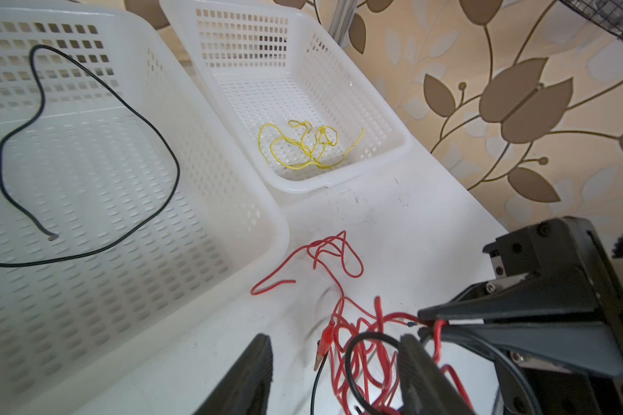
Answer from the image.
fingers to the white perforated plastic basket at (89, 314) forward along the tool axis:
9.6 centimeters.
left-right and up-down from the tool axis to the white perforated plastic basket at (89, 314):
22.4 centimeters to the left, 8.8 centimeters down.
